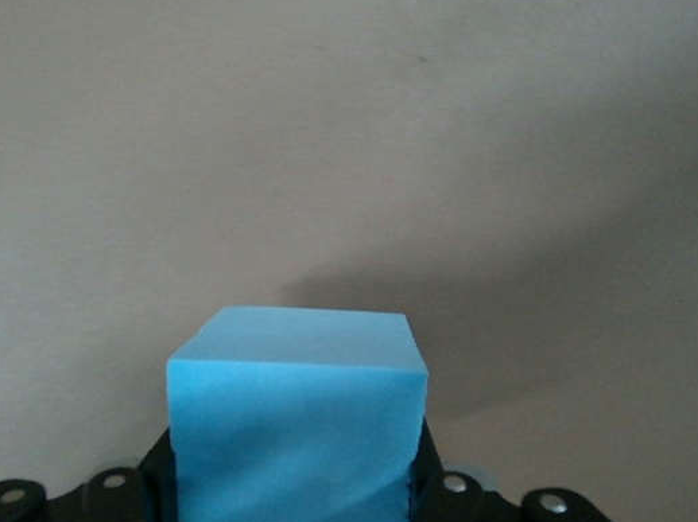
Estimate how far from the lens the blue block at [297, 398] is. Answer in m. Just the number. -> 0.118
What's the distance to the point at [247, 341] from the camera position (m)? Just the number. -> 0.133
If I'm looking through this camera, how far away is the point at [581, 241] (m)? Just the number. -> 0.209
